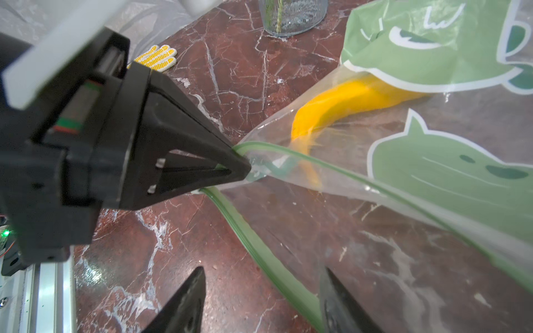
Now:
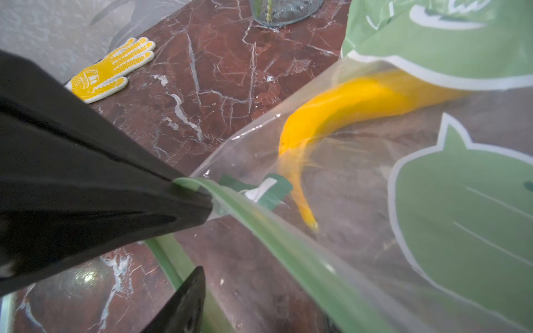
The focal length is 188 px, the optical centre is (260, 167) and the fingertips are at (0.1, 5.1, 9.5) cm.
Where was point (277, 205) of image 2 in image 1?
[292, 170]
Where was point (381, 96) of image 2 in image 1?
[368, 95]
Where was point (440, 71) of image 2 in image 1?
[405, 80]
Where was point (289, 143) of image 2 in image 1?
[299, 131]
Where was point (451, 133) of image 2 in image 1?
[414, 123]
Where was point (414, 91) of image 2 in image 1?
[391, 92]
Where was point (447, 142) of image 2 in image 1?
[410, 129]
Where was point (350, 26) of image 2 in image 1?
[347, 38]
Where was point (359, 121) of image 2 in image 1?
[351, 114]
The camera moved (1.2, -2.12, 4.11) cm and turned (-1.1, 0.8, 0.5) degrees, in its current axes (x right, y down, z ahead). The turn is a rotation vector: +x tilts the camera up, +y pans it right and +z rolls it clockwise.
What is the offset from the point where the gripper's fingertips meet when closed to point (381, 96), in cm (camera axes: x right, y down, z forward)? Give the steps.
Match in image 1: (368, 95)
Lens distortion: small
Corrected for the turn = (368, 95) rotated by (1.1, -0.8, -0.5) degrees = (365, 90)
Disparity in x = 365 − 381 = -16 px
Pixels from centre = 365 − 260 = 105 px
Depth = (focal length × move right − pixels from centre × move ahead) ÷ disparity = (188 × 1.2 − 105 × 4.11) ÷ (-16) = (225.6 − 431.55) ÷ (-16) = -205.95 ÷ (-16) = 12.9 cm
Right of the camera ≈ 8.4 cm
Down from the camera ≈ -4.6 cm
Offset = (right, down, depth) − fingertips = (8.4, -4.6, 12.9) − (0.1, 5.1, 9.5) = (8.3, -9.7, 3.4) cm
Between the fingers? no
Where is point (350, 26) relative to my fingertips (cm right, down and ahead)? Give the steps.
Match in image 1: (347, 38)
Lens distortion: small
Corrected for the turn = (347, 38) rotated by (1.1, -0.8, -0.5) degrees = (344, 33)
Disparity in y = 33 − 26 = 7 px, too small to triangulate
Depth by eye ≈ 16.9 cm
Right of the camera ≈ 8.2 cm
Down from the camera ≈ -11.9 cm
Offset = (right, down, depth) − fingertips = (8.2, -11.9, 16.9) − (0.1, 5.1, 9.5) = (8.1, -17.0, 7.4) cm
Between the fingers? no
